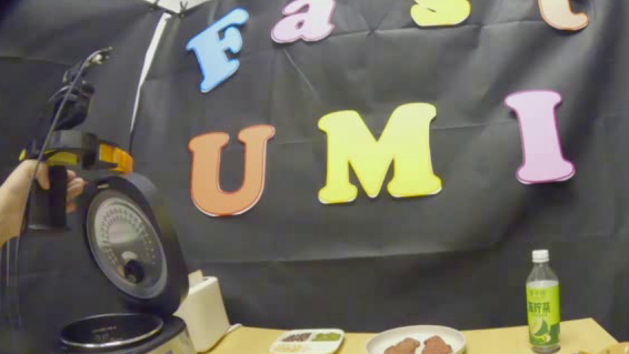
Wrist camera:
distant one of the plate at (420, 334), the spot at pixel (418, 56) = spot at pixel (418, 56)
the plate at (420, 334) to the green bottle at (543, 304) dist (inches) = 11
depth to the green bottle at (543, 304) (inches) = 18
depth at the spot at pixel (195, 241) (inches) = 44
camera range to the spot at pixel (159, 214) (inches) = 20
the spot at pixel (592, 70) camera range (inches) = 30
lens-to-spot at pixel (210, 109) distance (inches) = 48
distance camera to the spot at pixel (389, 109) (inches) = 40
